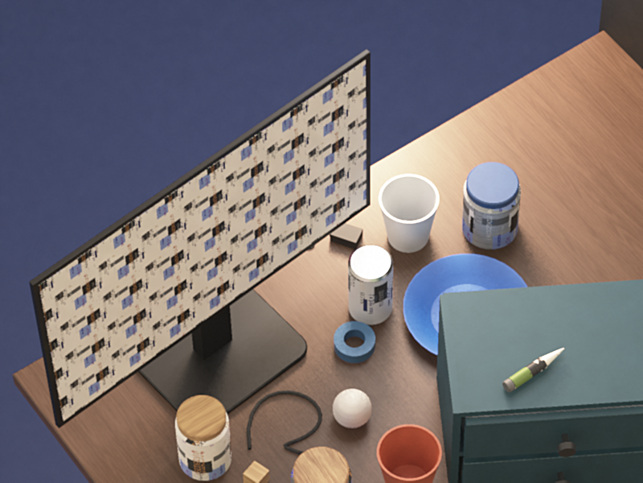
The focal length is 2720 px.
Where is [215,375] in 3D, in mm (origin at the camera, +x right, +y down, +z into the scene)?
(-156, 197, 3995)

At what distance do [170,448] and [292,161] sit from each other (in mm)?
474

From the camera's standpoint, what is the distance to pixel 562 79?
431.4 cm

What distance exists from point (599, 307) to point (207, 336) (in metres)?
0.582

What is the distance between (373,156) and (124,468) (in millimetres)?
1525

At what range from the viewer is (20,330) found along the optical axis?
5.089 metres

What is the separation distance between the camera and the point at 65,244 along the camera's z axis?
17.062 ft

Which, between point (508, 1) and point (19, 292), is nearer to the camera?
point (19, 292)

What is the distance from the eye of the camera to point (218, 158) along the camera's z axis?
3.639m

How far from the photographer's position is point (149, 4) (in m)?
5.538

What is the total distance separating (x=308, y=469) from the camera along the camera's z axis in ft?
12.375

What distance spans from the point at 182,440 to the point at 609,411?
0.604 meters

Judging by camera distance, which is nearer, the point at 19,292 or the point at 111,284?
the point at 111,284

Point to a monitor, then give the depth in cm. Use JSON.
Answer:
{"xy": [209, 260], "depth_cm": 380.3}

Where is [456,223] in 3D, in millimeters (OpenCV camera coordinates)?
(206, -28, 4157)

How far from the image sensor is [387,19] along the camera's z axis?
550.6cm

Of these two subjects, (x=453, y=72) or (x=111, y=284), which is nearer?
(x=111, y=284)

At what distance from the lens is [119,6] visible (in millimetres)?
5537

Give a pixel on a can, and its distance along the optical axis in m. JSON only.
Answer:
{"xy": [370, 284], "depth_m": 3.960}
